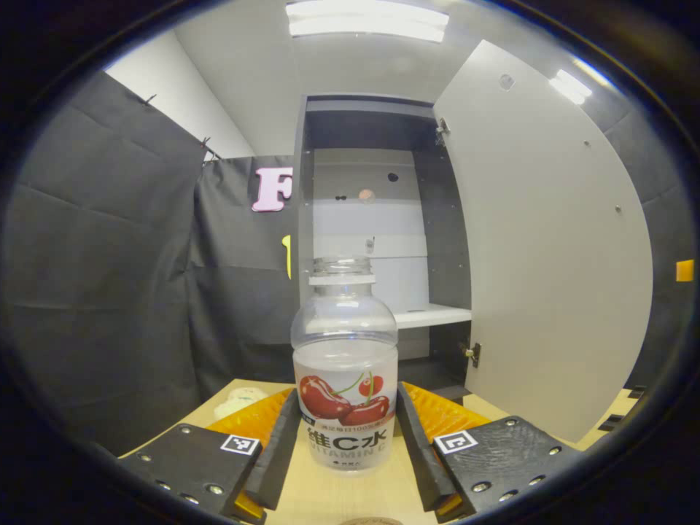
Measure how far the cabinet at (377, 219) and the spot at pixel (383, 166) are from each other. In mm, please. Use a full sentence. Measured point to point, the cabinet at (377, 219) and the spot at pixel (383, 166) are 237 millimeters apart.
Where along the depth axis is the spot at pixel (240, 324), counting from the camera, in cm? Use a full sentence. Along the camera's viewing axis, the spot at pixel (240, 324) is 106 centimeters out.
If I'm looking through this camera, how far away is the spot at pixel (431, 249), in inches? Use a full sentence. Measured from the camera, the spot at pixel (431, 249) is 27 inches away.
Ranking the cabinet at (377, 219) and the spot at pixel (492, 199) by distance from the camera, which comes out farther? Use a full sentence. Between the cabinet at (377, 219) and the spot at pixel (492, 199), the greater distance from the camera belongs to the cabinet at (377, 219).
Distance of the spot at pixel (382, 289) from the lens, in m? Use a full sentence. The distance from the camera to the spot at pixel (382, 289) is 0.71 meters.
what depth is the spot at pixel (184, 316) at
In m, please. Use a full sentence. Looking through the camera, the spot at pixel (184, 316) is about 0.96 meters away.
